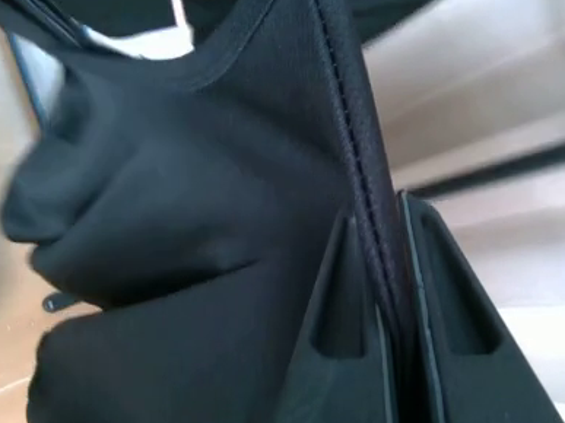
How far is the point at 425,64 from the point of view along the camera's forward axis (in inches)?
25.91

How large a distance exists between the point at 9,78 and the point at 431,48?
947mm

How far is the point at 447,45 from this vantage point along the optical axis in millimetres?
618

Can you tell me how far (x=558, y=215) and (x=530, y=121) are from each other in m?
0.13

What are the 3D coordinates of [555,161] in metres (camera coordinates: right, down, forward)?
(0.201, -0.038, 0.321)

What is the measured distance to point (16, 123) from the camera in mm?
1127

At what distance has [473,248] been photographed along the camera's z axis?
2.309ft

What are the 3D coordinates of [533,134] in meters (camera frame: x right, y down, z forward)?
(0.334, -0.103, 0.585)

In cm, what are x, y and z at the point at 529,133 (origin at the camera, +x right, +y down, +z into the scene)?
(32.9, -10.6, 58.8)

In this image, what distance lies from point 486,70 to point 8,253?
3.349ft

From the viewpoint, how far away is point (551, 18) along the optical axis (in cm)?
49.9

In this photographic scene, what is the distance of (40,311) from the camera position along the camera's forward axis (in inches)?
43.26

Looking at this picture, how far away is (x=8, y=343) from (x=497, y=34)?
1099mm

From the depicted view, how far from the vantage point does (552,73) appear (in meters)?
0.53

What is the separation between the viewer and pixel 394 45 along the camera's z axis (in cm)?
68.8

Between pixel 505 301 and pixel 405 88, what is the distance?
36.6cm

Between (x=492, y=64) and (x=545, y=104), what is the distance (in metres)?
0.09

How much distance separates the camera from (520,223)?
62.5cm
